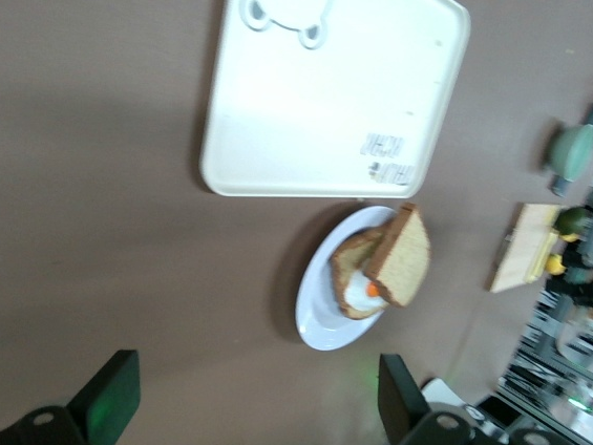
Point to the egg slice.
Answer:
(358,280)

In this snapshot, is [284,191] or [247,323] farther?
[247,323]

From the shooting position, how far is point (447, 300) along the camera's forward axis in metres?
0.893

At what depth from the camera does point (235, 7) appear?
0.346 meters

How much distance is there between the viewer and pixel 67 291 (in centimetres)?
34.0

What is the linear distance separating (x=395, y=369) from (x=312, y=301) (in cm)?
40.2

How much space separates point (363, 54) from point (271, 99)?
0.450ft

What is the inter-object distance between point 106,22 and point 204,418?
0.450m

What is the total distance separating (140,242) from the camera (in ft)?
1.209

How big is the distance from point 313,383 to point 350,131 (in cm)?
40.1

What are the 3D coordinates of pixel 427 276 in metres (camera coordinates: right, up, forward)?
(0.251, -0.104, 0.784)

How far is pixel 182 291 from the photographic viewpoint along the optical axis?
0.419m

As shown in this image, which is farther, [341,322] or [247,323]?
[341,322]

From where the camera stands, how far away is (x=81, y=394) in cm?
11.6

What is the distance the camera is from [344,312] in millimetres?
586

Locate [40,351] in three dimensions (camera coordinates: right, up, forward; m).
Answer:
(-0.221, -0.111, 0.342)

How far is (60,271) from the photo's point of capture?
1.083 feet

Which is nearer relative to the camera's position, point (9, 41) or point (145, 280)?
point (9, 41)
